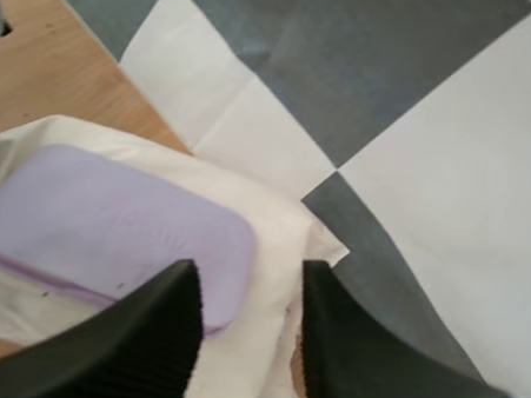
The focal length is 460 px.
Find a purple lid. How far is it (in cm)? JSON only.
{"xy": [84, 224], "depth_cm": 19.4}
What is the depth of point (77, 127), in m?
0.23
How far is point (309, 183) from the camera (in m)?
0.29
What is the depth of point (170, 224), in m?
0.21
